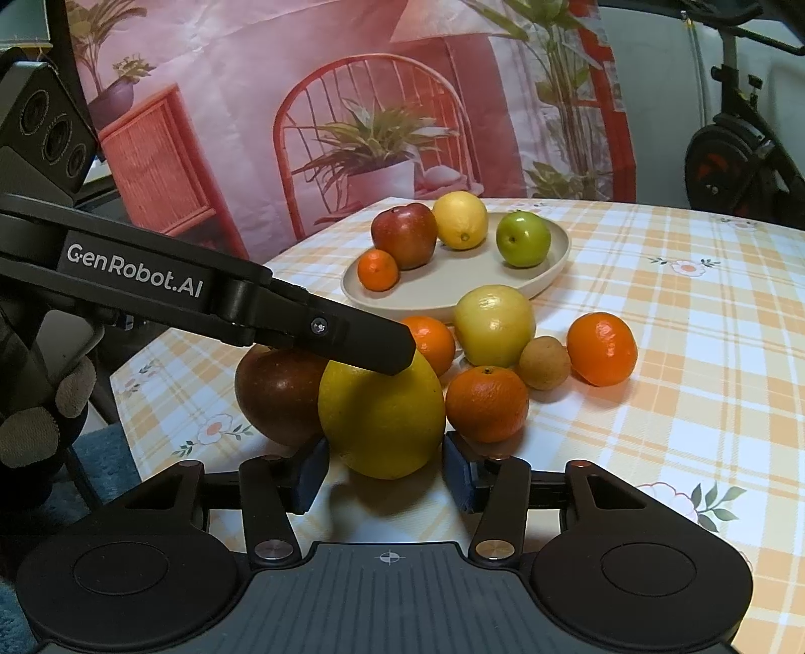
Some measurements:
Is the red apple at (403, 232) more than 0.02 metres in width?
Yes.
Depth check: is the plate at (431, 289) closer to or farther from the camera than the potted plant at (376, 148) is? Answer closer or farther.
closer
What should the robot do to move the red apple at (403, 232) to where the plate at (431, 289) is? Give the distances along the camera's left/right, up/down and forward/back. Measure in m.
right: 0.022, down: 0.051 and back: 0.007
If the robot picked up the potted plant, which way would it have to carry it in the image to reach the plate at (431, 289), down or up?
down
